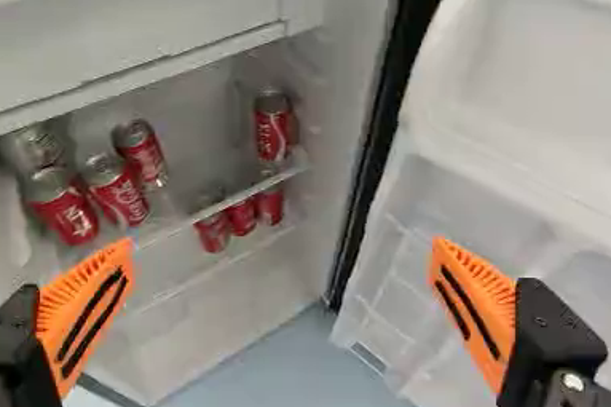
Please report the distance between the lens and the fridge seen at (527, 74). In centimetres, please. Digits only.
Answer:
28.7
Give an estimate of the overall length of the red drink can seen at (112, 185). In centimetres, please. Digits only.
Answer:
10.5
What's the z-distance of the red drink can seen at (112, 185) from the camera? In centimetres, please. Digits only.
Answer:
46.3
